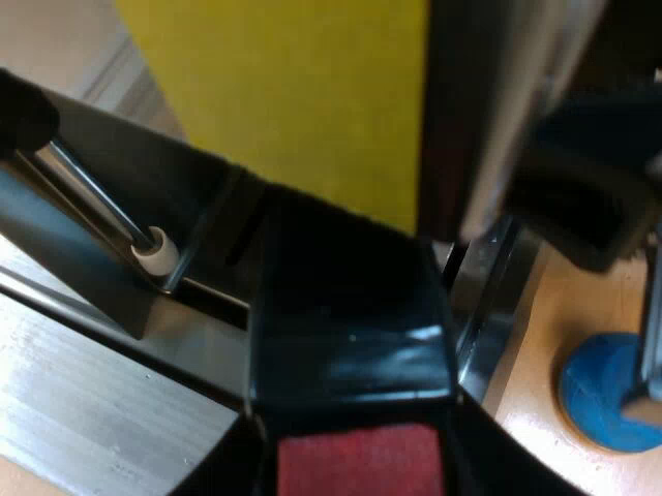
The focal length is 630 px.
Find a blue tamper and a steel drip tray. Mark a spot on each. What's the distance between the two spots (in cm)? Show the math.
Blue tamper: at (605, 393), depth ≈ 25.4 cm
Steel drip tray: at (93, 393), depth ≈ 24.1 cm
Gap in the image plane ≈ 20.1 cm
Depth gap = 25.4 - 24.1 = 1.3 cm
Total distance = sqrt(gap in the image plane^2 + depth gap^2) = sqrt(20.1^2 + 1.3^2) = 20.1 cm
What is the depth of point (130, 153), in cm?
20.7
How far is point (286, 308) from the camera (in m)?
0.085
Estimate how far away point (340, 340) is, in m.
0.083
